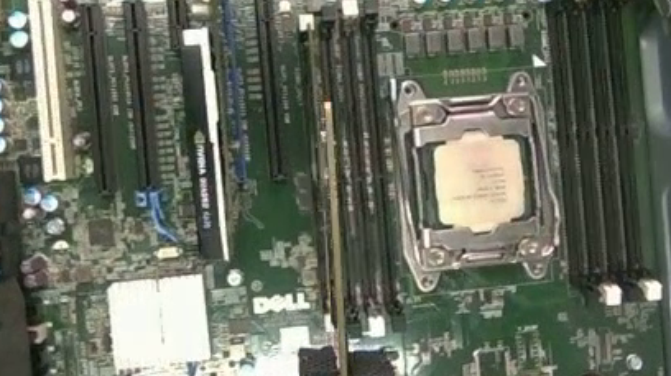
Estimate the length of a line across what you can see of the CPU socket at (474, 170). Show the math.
True size ~ 8.3 cm
Edges: (468, 96), (483, 265)
Apparent size = sqrt((483 - 468)**2 + (265 - 96)**2) = 170 px
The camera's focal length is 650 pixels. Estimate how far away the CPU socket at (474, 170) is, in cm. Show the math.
Depth = focal length * true size / apparent size = 650 * 8.3 / 170 = 31.7 cm
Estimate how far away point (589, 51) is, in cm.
32.3
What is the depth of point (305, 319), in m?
0.32
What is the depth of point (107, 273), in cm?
31.0
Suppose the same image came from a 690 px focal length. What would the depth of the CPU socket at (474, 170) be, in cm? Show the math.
Depth = focal length * true size / apparent size = 690 * 8.3 / 170 = 33.7 cm
